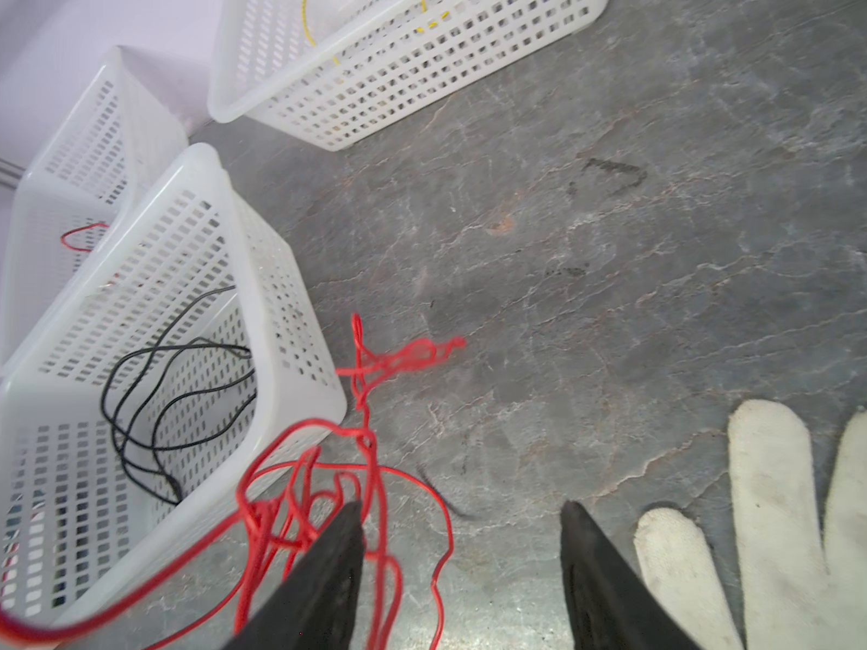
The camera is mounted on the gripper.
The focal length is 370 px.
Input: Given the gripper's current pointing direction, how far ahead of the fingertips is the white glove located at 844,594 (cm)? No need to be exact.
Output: roughly 2 centimetres
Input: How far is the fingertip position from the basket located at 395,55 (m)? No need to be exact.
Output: roughly 0.29 metres
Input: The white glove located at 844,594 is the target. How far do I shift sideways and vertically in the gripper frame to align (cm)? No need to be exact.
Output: 16 centimetres to the right, then 8 centimetres down
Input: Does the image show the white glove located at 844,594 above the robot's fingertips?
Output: no
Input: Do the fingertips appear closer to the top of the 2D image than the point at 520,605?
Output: yes
